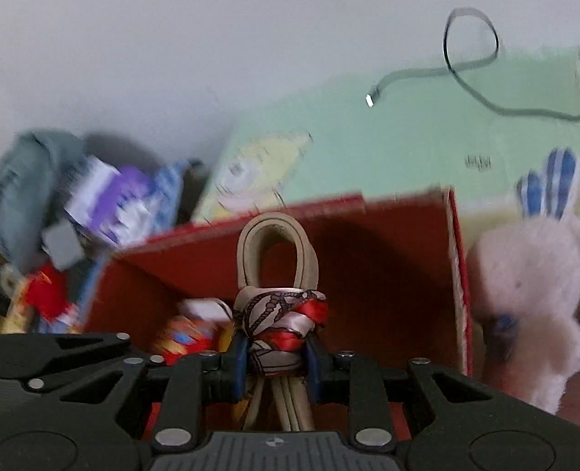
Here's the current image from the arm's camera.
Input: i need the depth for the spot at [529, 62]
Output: 36.9 cm
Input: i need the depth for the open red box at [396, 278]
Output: 24.7 cm
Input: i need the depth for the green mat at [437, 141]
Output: 36.7 cm
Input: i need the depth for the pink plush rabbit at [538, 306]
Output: 12.7 cm
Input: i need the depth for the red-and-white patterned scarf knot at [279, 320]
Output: 12.0 cm
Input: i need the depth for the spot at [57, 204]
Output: 57.2 cm
